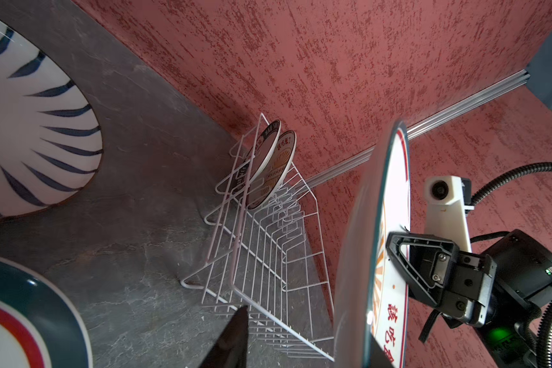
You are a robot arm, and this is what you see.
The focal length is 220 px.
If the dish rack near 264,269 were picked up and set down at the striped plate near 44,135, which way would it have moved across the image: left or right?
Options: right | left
left
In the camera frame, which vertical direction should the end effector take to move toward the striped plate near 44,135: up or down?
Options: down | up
up
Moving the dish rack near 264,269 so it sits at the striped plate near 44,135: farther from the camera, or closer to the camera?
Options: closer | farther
closer
